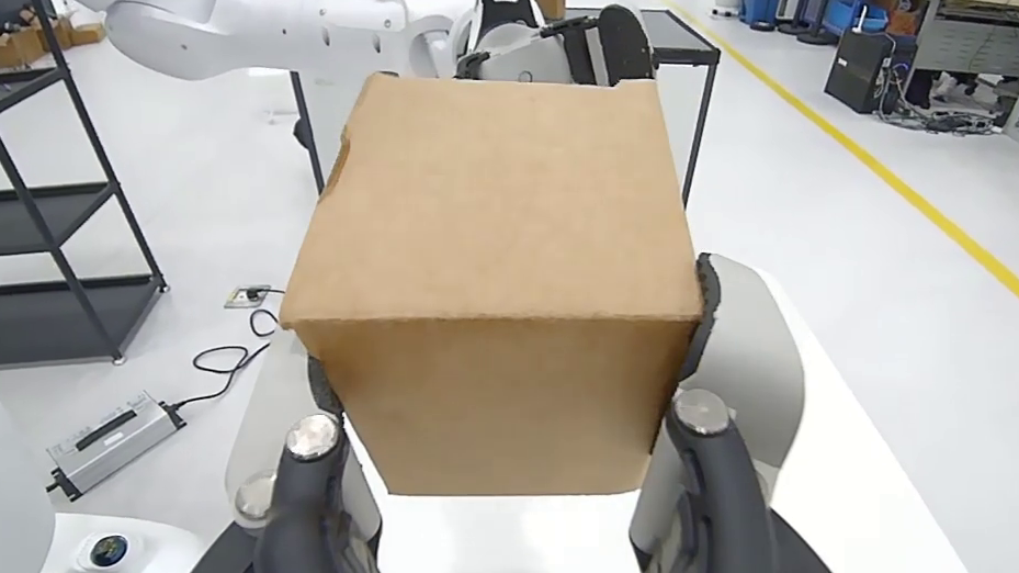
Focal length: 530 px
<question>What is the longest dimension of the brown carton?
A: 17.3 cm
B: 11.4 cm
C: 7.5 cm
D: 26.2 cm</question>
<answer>B</answer>
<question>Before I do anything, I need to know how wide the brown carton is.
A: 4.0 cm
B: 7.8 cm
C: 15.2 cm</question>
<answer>B</answer>
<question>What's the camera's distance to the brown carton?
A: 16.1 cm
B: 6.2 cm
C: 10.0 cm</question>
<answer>C</answer>
